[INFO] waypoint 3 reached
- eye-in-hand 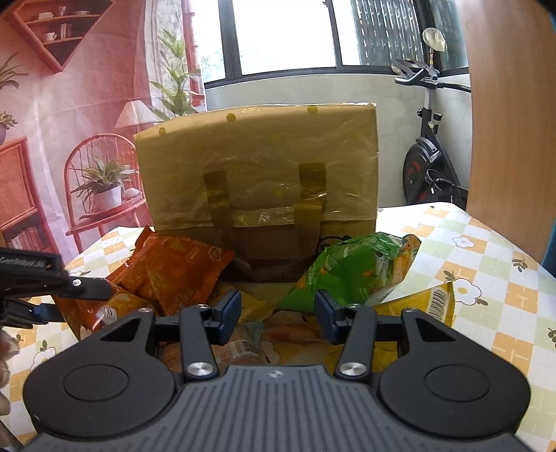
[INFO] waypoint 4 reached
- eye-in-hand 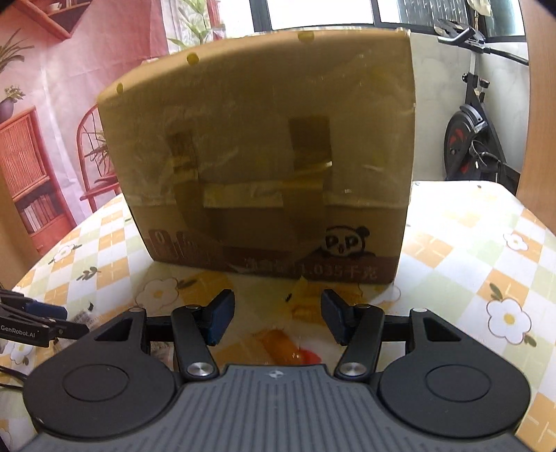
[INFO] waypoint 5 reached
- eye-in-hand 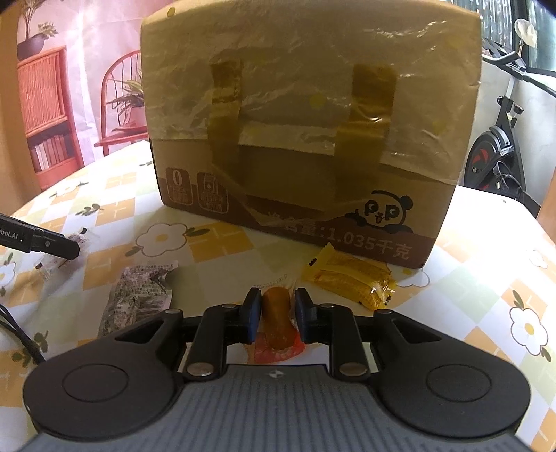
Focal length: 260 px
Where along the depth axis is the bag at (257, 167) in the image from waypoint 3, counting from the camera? Somewhere near 26.8 cm.
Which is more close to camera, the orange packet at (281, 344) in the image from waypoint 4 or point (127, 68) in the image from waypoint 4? Closer: the orange packet at (281, 344) in the image from waypoint 4
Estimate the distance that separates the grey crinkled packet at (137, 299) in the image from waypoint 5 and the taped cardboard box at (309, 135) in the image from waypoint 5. I get 16.8 cm.
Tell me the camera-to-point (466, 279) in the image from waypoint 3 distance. About 26.8 cm from the camera.
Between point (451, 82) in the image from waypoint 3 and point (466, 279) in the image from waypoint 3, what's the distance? Somewhere around 143.2 cm.
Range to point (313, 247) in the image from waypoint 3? Maybe 29.5 cm.
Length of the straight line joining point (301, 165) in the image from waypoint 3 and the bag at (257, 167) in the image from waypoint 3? 4.6 cm
